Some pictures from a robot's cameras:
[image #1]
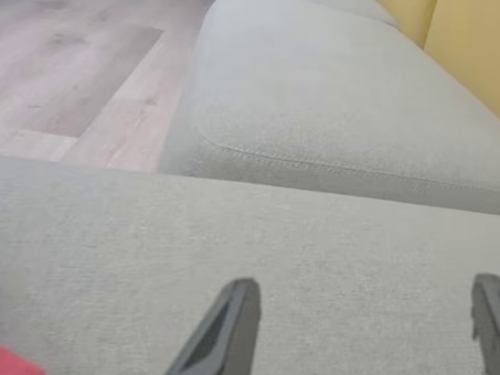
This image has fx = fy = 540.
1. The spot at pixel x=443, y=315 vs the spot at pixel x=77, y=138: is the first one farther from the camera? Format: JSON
{"result": false}
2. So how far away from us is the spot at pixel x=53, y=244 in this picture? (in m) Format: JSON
{"result_m": 0.350}
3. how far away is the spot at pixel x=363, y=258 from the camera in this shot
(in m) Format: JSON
{"result_m": 0.369}
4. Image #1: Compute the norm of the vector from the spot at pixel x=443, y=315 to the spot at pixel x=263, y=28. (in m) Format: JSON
{"result_m": 0.859}
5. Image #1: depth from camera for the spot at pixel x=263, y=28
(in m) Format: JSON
{"result_m": 1.083}
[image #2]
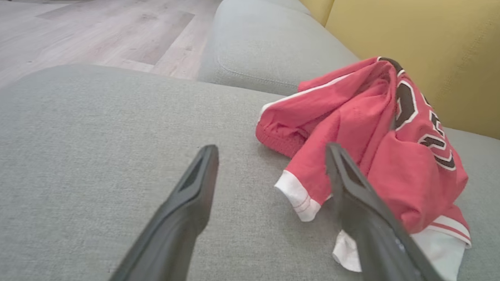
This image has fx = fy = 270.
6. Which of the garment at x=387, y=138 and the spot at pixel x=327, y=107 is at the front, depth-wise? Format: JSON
{"result": "garment at x=387, y=138"}
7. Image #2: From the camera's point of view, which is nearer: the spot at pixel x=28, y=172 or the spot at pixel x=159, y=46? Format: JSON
{"result": "spot at pixel x=28, y=172"}
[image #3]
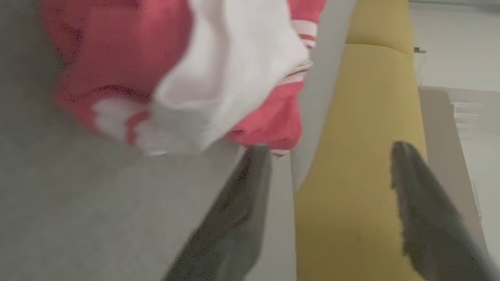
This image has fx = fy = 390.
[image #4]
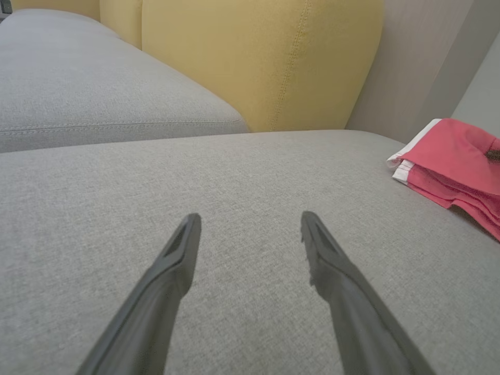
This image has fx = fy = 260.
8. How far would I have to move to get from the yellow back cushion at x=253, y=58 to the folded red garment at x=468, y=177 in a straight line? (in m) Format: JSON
{"result_m": 0.500}
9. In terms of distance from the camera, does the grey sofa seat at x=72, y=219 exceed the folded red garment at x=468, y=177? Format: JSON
{"result": false}
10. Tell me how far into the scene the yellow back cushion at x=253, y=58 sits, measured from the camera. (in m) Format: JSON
{"result_m": 0.607}
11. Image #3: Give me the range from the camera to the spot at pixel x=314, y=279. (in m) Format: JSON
{"result_m": 0.966}
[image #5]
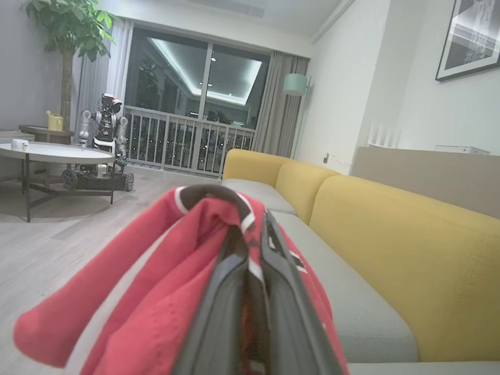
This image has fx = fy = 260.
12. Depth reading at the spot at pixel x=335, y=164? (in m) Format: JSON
{"result_m": 2.232}
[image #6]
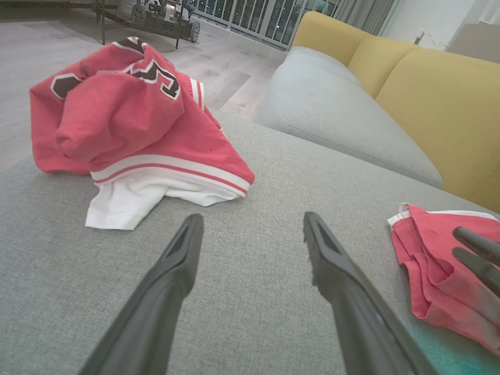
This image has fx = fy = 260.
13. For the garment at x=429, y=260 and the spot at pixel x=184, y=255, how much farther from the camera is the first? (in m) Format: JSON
{"result_m": 0.156}
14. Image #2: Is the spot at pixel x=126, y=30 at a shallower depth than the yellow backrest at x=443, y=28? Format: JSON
{"result": false}
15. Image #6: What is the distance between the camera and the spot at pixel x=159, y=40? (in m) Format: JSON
{"result_m": 2.391}
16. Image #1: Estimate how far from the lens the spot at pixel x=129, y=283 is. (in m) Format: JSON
{"result_m": 0.320}
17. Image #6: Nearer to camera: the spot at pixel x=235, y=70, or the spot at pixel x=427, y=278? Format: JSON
{"result": "spot at pixel x=427, y=278"}
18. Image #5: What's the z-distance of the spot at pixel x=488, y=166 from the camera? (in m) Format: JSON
{"result_m": 0.922}
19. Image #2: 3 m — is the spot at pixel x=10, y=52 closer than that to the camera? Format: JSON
{"result": true}
